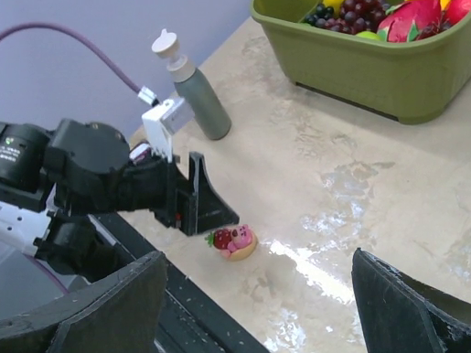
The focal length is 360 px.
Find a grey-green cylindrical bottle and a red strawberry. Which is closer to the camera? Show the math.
Grey-green cylindrical bottle: at (193, 86), depth ≈ 63.8 cm
Red strawberry: at (219, 239), depth ≈ 54.6 cm
Depths: 54.6 < 63.8
Closer to the camera: red strawberry
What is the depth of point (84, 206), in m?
0.39
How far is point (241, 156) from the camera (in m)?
0.69
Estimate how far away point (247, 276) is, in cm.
55.2
